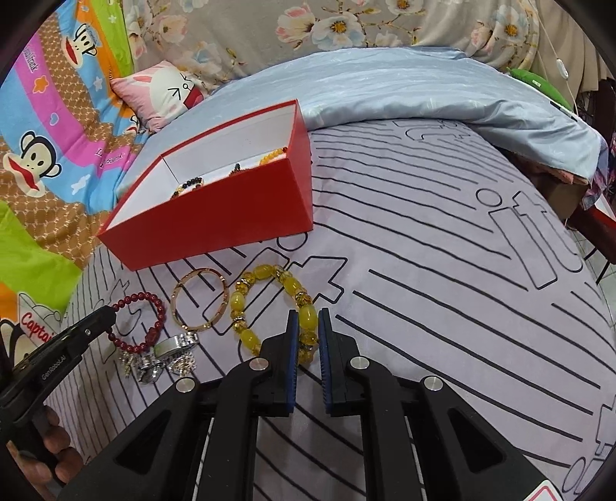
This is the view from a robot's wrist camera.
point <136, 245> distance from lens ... 19.4 cm.
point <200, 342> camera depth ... 15.3 cm.
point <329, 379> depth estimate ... 7.1 cm.
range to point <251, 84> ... 70.6 cm.
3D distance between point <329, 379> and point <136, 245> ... 22.5 cm.
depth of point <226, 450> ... 3.9 cm.
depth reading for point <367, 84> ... 35.4 cm.
